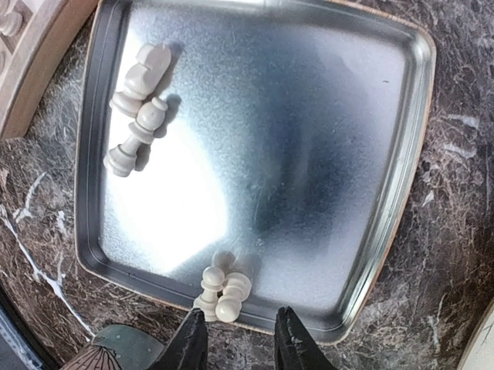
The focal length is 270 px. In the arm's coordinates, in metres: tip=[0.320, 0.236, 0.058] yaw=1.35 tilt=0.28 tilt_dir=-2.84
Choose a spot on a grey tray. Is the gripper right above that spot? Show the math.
Grey tray: at (282, 166)
Spot straight below the gripper: (253, 265)
Error right in the picture ≈ 0.014 m
Error up in the picture ≈ 0.053 m
Picture right, in the arm's axes = (cos(yaw), sin(yaw)) = (cos(1.35), sin(1.35)) = (0.219, 0.976)
Picture up, in the arm's axes = (-sin(yaw), cos(yaw)) = (-0.976, 0.219)
Move = error right * picture right + error up * picture up = 0.014 * (0.219, 0.976) + 0.053 * (-0.976, 0.219) = (-0.049, 0.025) m
Target = tip + move = (0.320, 0.236) + (-0.049, 0.025) = (0.271, 0.261) m
Distance to move = sqrt((-0.049)^2 + 0.025^2) = 0.055 m
Lined up (within 0.02 m)? 0.055 >= 0.02, so no
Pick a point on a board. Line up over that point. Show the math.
Board: at (32, 54)
Spot straight below the gripper: (253, 265)
Error right in the picture ≈ -0.123 m
Error up in the picture ≈ 0.123 m
Picture right, in the arm's axes = (cos(yaw), sin(yaw)) = (cos(1.35), sin(1.35)) = (0.219, 0.976)
Picture up, in the arm's axes = (-sin(yaw), cos(yaw)) = (-0.976, 0.219)
Move = error right * picture right + error up * picture up = -0.123 * (0.219, 0.976) + 0.123 * (-0.976, 0.219) = (-0.147, -0.093) m
Target = tip + move = (0.320, 0.236) + (-0.147, -0.093) = (0.173, 0.143) m
Distance to move = sqrt((-0.147)^2 + (-0.093)^2) = 0.174 m
Lined up before moving (within 0.02 m)? 0.174 >= 0.02, so no
